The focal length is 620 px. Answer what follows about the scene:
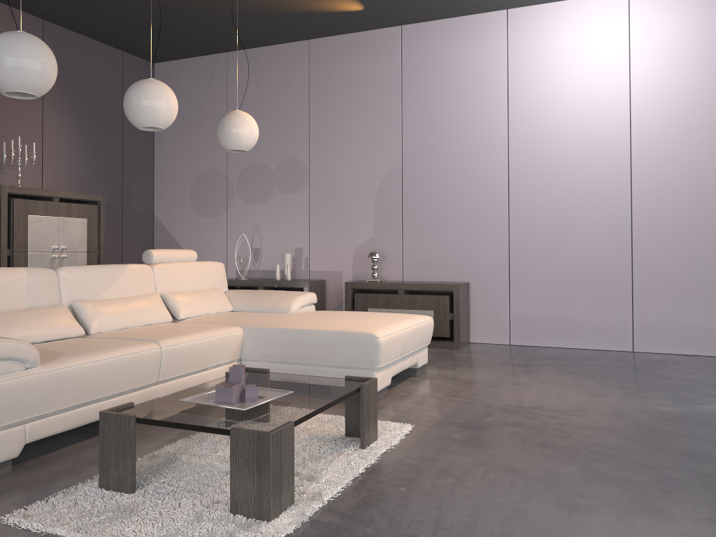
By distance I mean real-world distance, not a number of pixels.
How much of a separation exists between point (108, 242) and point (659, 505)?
5757 mm

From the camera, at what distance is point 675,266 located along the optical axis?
16.4ft

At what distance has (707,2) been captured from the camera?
4.93m

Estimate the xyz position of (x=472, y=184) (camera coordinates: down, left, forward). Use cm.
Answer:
(-49, -104, 565)

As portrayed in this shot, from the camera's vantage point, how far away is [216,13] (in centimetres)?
563

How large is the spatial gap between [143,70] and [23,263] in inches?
112

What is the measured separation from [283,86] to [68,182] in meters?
2.33

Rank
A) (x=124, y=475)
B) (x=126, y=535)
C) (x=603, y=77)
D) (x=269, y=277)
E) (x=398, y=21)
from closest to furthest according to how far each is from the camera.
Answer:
(x=126, y=535), (x=124, y=475), (x=603, y=77), (x=398, y=21), (x=269, y=277)

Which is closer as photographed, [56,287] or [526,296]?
[56,287]

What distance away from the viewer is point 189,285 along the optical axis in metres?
4.31

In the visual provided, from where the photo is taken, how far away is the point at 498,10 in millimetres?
5568

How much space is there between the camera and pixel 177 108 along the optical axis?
3636 mm

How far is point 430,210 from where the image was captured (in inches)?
228

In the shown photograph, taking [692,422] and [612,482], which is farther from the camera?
[692,422]

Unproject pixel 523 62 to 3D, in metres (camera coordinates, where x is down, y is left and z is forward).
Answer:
(-1.55, -1.46, 5.49)

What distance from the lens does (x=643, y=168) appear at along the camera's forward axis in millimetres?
5093

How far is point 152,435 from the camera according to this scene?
2.85 metres

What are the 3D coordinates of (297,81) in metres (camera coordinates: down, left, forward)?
(-1.61, 0.62, 6.38)

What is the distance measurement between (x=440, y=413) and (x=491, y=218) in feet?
8.90

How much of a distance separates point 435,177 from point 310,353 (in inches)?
108

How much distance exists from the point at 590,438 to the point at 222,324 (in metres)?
2.19

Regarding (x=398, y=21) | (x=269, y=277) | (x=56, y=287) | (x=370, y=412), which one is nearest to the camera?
(x=370, y=412)

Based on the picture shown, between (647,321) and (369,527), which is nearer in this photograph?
(369,527)
